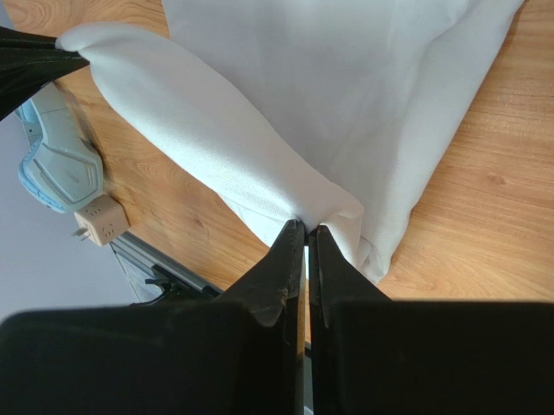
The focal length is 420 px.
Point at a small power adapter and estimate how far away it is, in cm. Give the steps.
Location: (100, 218)
Opposite edges: (79, 235), (122, 207)
Size in the image = √((122 - 79)² + (235 - 207)²) = 51 px
True size ≈ 7.8 cm
Depth = focal length · true size / size in the image = 420 · 7.8 / 51 = 64.2 cm
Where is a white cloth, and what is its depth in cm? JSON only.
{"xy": [351, 39], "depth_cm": 22.5}
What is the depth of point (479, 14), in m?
0.177
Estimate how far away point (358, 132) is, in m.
0.248
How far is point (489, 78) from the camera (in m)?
0.191
